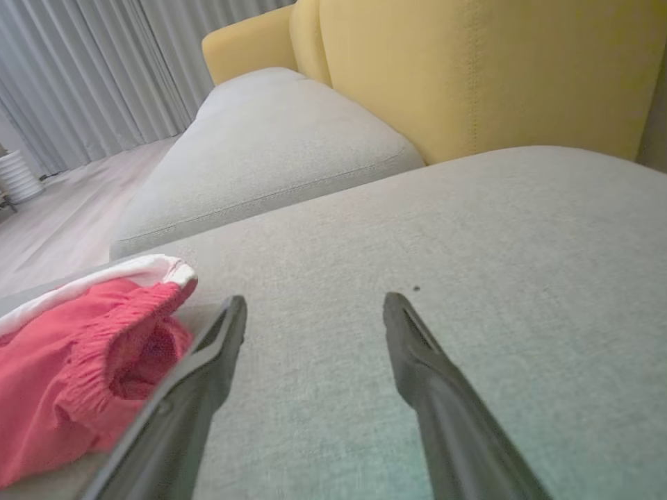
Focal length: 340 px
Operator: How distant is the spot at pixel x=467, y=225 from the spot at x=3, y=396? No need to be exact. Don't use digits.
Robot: Twelve inches
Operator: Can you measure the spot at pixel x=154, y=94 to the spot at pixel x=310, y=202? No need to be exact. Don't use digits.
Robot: One hundred forty inches
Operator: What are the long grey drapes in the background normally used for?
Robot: They're normally used to cover a window and block light.
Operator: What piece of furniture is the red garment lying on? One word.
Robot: Sofa
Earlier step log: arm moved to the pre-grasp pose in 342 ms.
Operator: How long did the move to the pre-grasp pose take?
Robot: It took 342 ms.
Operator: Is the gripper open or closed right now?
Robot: The gripper is open.
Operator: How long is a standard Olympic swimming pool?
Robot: A standard Olympic pool is 50 metres long.
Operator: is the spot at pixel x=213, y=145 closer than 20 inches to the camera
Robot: No
